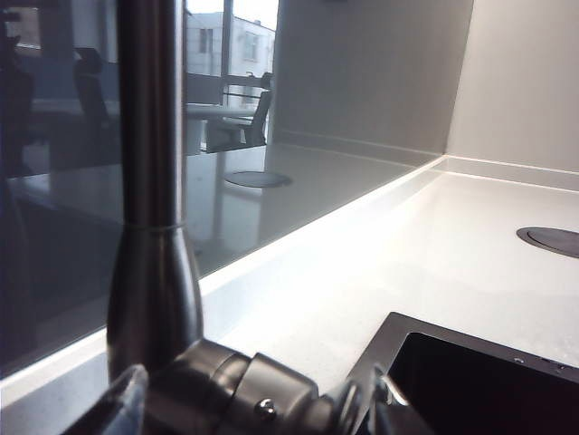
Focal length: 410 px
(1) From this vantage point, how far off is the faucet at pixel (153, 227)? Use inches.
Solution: 6.3 in from the camera.
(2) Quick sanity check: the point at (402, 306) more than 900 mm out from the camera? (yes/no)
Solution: no
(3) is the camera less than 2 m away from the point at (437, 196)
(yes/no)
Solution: yes
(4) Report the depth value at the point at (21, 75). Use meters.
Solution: I'd estimate 0.185 m.
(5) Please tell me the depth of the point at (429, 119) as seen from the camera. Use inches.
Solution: Somewhere near 37.2 in.
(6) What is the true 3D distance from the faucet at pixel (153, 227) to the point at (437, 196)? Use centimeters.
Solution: I get 87.9 cm.
